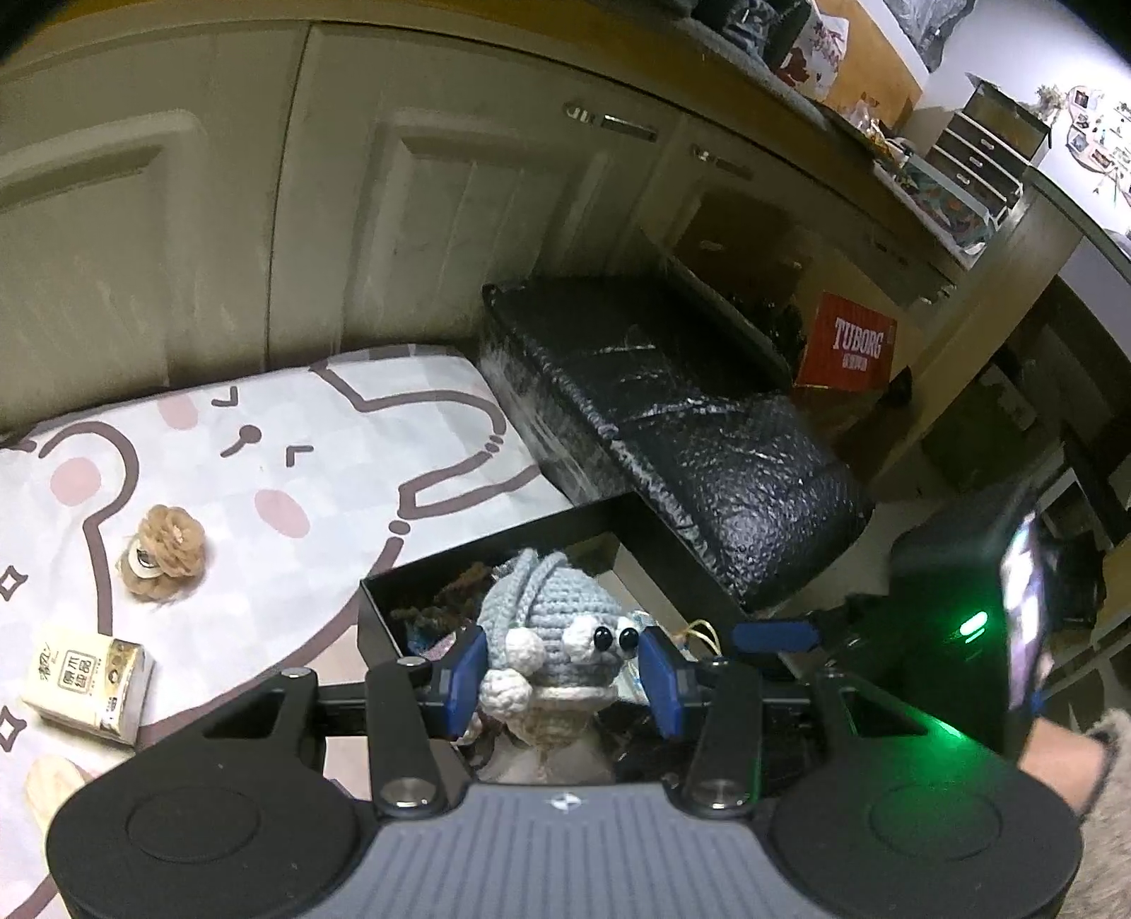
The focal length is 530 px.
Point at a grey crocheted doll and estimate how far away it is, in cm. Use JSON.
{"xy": [559, 636], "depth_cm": 14.2}
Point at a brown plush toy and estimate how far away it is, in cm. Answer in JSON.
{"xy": [162, 560], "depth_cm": 23.2}
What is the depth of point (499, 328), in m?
0.43
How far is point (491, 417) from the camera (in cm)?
45.2
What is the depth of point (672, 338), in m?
0.47
